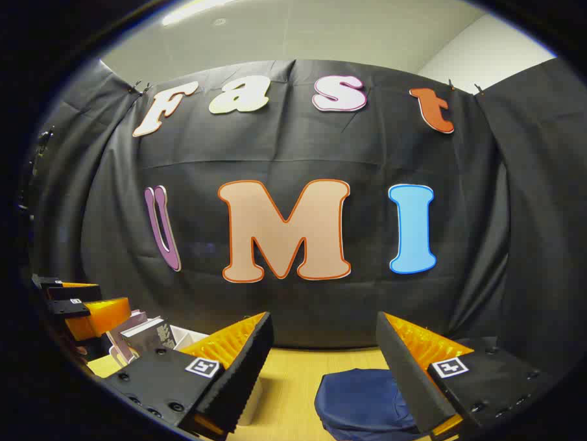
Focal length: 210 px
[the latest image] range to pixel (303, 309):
523 millimetres
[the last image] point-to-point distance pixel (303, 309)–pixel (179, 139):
690 millimetres
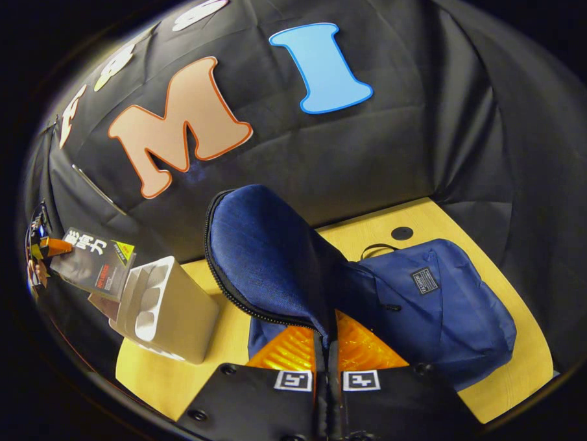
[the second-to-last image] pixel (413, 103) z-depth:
552 millimetres
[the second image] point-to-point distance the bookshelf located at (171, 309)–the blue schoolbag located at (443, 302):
458 millimetres
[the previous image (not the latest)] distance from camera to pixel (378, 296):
500 millimetres
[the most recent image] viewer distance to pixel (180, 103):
342 millimetres
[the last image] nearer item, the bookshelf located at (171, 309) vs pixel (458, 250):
Pixel (458, 250)
